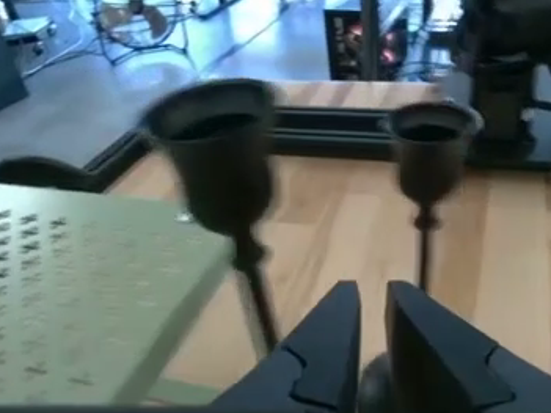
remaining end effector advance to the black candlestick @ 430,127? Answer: ~3.7 in.
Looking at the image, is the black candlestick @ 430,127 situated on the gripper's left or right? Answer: Right.
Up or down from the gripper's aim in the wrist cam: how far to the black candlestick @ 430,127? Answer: Up 0.9 in.
